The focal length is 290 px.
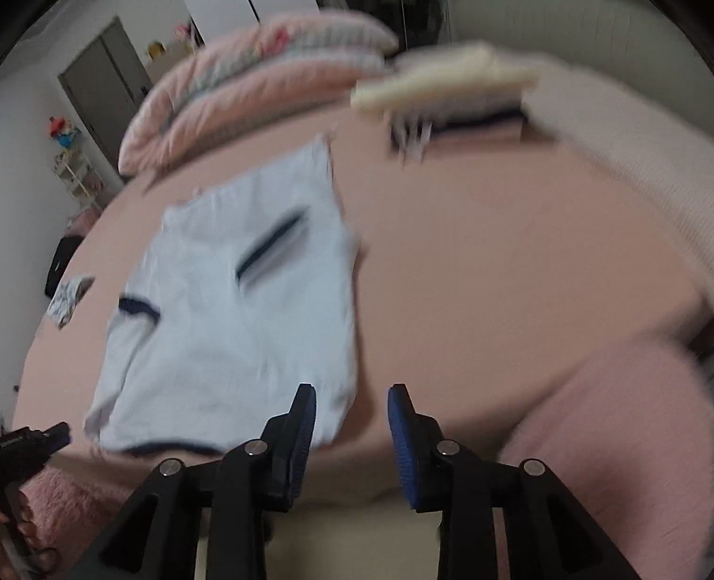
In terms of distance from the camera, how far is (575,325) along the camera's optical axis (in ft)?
0.584

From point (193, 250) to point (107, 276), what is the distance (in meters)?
0.323

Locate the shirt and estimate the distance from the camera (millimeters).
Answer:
(241, 314), 267 millimeters

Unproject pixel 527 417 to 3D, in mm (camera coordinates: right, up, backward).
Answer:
(116, -83, -158)

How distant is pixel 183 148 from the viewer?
711 millimetres

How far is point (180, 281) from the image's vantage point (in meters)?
0.344

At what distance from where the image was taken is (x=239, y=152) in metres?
0.638

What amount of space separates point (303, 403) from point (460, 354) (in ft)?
0.439

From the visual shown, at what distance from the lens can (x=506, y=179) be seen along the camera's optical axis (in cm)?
30.4

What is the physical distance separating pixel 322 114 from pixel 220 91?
0.314m

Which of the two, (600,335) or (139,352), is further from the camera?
(139,352)

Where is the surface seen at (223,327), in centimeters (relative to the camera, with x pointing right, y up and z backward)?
(-13.1, -3.5, -26.3)

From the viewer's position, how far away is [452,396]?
17.8cm

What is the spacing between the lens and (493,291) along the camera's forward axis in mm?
217

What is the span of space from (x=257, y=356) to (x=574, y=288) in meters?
0.276

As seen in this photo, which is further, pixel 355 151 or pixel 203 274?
pixel 355 151

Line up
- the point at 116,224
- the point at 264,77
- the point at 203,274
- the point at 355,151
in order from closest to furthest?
the point at 203,274 → the point at 355,151 → the point at 264,77 → the point at 116,224

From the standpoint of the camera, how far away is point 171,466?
0.058 meters
